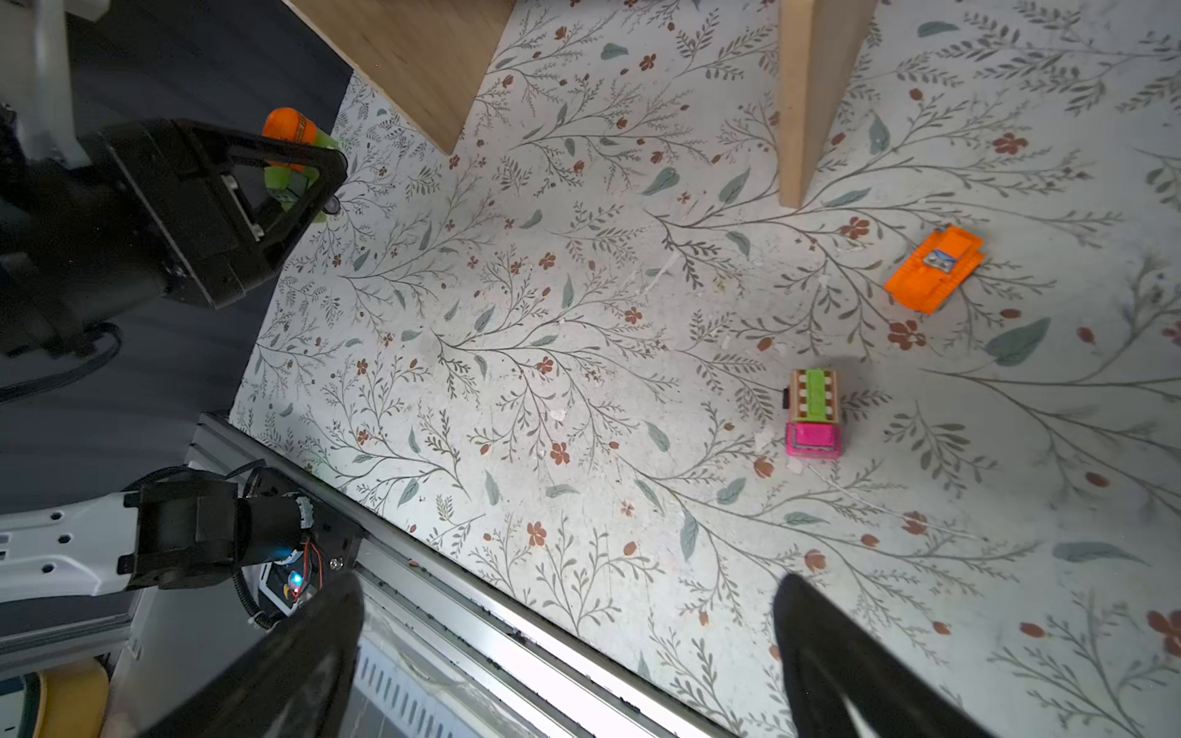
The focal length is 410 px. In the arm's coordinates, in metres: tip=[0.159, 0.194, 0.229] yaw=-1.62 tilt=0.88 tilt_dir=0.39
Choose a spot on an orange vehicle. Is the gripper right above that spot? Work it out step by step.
Orange vehicle: pixel (945, 259)
Spot straight below the gripper: (713, 530)
Error right in the image: about 0.144 m
Error up in the image: about 0.138 m
Image right, in the arm's axes = (cos(yaw), sin(yaw)) = (cos(-1.62), sin(-1.62)) = (-0.049, -0.999)
Image up, in the arm's axes = (-sin(yaw), cos(yaw)) = (0.999, -0.049)
Move = error right * image right + error up * image up = 0.144 * (-0.049, -0.999) + 0.138 * (0.999, -0.049) = (0.131, -0.151) m
Goal = tip + move = (0.159, 0.194) + (0.131, -0.151) = (0.290, 0.043) m
Distance to move = sqrt(0.131^2 + (-0.151)^2) = 0.200 m
Lined up (within 0.02 m)? 0.200 >= 0.02, so no
